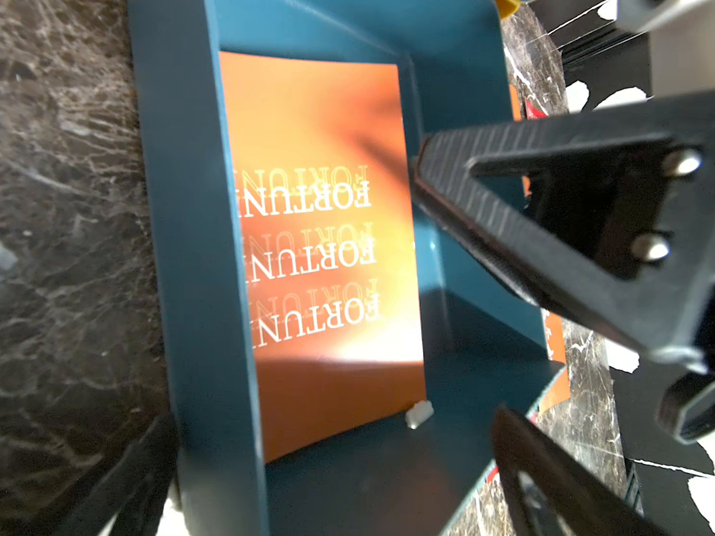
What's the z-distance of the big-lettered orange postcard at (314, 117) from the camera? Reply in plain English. That's 0.132 meters.
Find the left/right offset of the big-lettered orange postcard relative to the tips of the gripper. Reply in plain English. 0.006 meters to the left, roughly.
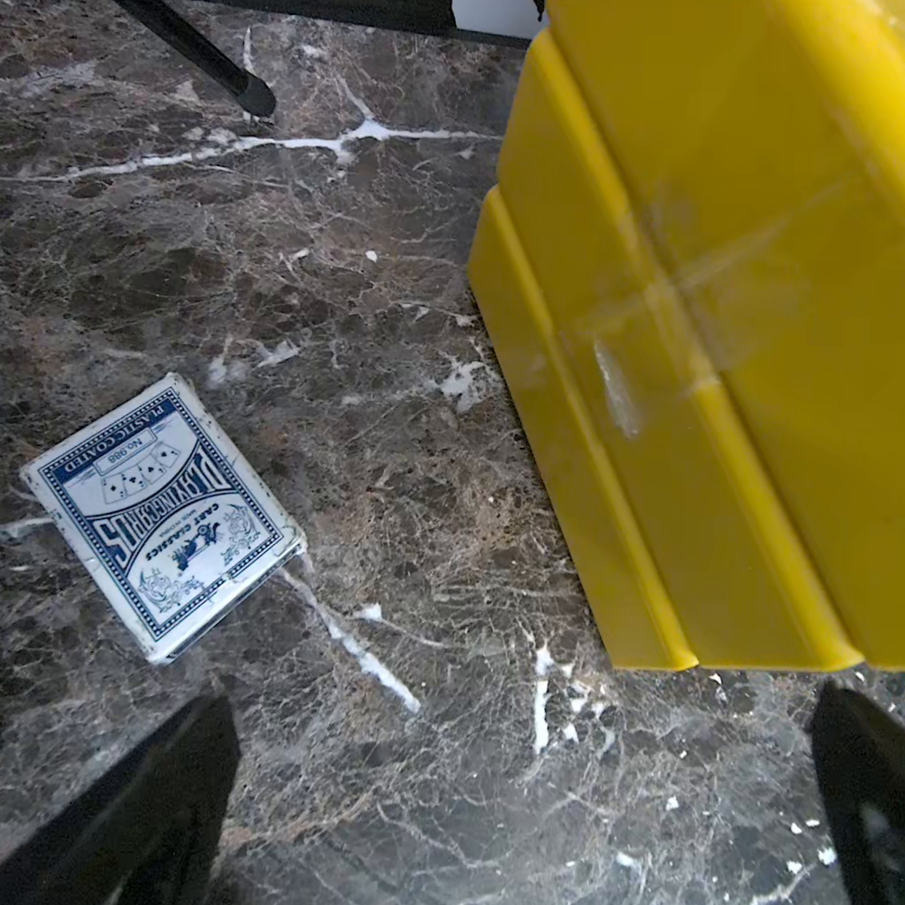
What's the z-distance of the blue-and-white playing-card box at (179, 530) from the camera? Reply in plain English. That's 0.237 meters.
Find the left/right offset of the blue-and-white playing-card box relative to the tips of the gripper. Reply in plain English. 0.134 meters to the left, roughly.
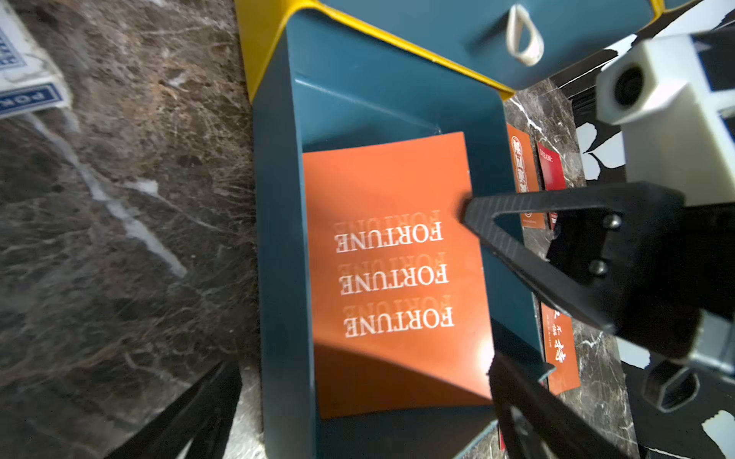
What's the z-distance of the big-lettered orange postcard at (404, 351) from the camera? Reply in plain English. That's 0.126 meters.
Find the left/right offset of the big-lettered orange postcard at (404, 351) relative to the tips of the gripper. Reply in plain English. 0.021 meters to the right, roughly.
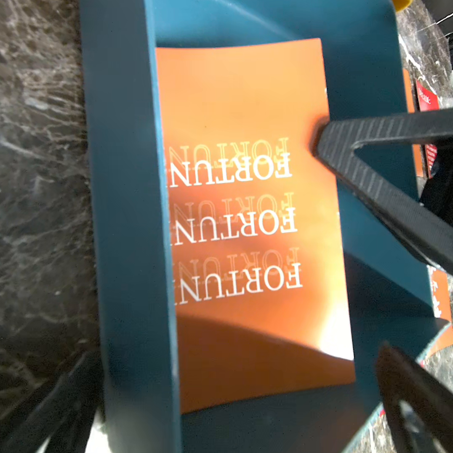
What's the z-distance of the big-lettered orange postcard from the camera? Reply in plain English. That's 0.115 meters.
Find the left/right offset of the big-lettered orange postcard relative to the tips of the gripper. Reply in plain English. 0.008 meters to the right, roughly.
